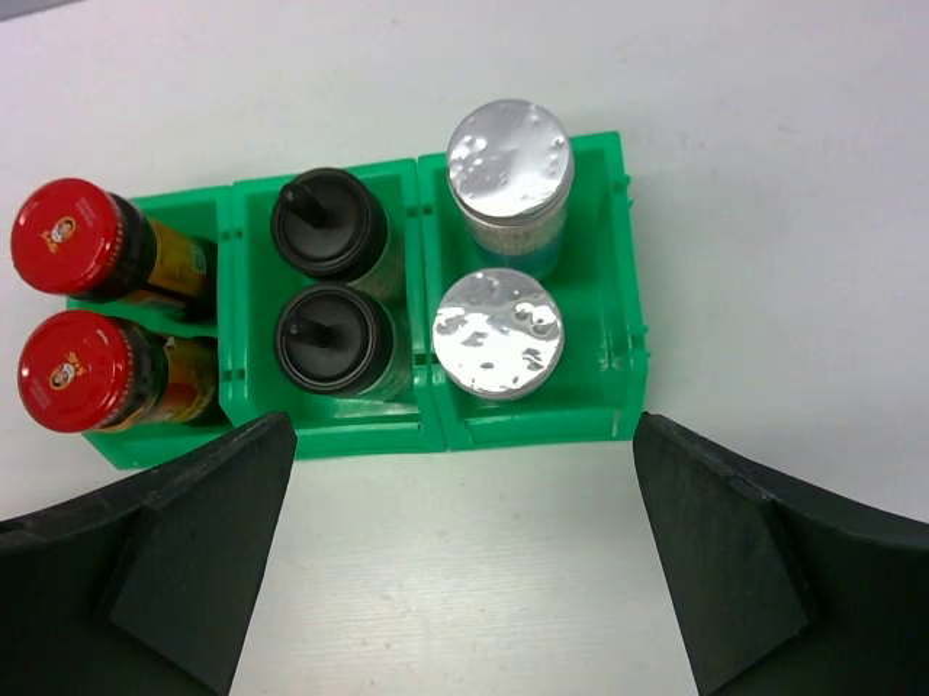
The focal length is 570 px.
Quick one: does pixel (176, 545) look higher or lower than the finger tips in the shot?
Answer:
Lower
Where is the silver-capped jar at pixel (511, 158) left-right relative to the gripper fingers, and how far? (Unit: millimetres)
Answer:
22 millimetres right
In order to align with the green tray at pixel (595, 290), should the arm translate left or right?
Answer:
Right
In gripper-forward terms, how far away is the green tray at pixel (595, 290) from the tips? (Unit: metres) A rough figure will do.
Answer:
0.21 metres
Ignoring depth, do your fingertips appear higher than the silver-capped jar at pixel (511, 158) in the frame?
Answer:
Nope
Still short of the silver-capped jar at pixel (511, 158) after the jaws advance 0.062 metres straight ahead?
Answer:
Yep
